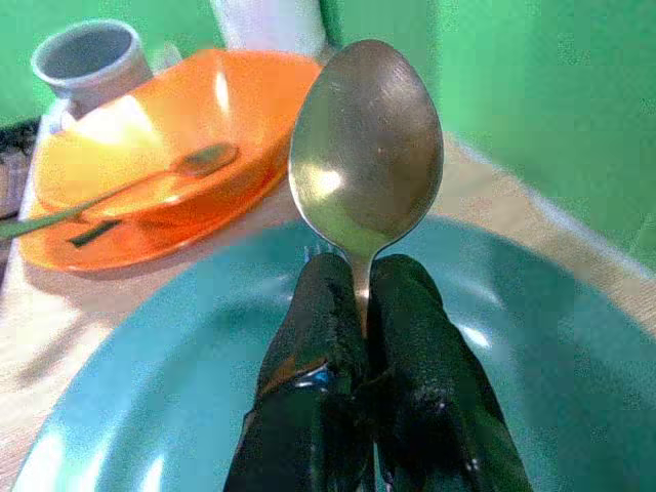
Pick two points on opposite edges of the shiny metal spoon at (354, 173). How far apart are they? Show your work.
Real size: about 4.2 cm
Opposite edges: (291, 139), (427, 213)
Apparent size = sqrt((427 - 291)^2 + (213 - 139)^2) = 155 px
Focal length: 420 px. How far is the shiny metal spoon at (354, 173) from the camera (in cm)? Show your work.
Depth = focal length * real size / apparent size = 420 * 4.2 / 155 = 11.4 cm
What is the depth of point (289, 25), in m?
0.362
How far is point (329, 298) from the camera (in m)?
0.075
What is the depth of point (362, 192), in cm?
11.1
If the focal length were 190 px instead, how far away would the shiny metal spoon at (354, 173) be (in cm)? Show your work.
Depth = focal length * real size / apparent size = 190 * 4.2 / 155 = 5.1 cm
